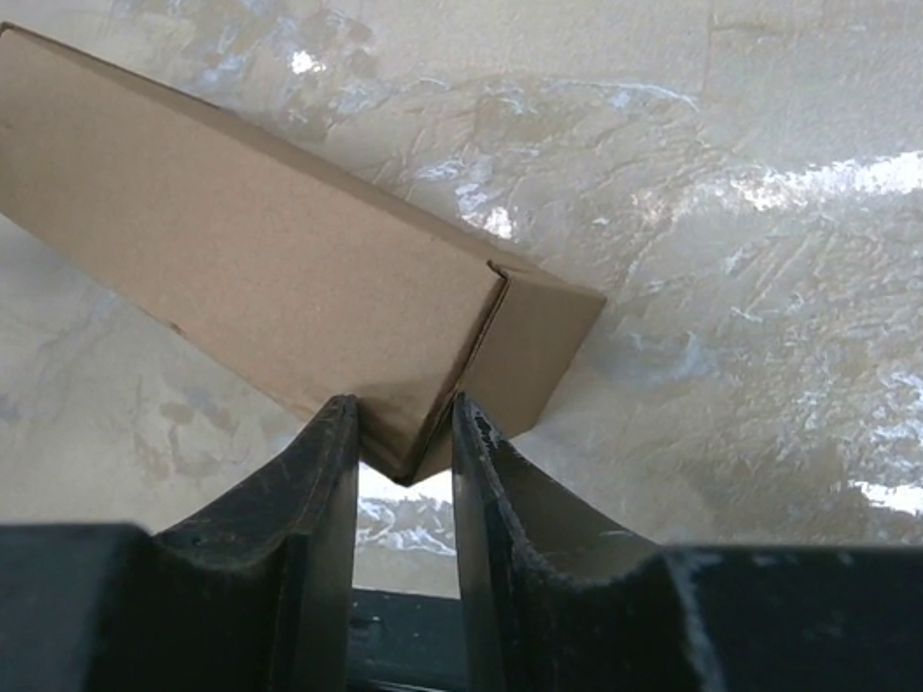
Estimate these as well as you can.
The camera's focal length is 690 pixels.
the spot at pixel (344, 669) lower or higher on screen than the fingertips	Lower.
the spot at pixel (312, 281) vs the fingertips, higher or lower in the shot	Higher.
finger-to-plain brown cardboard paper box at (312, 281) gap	36 mm.
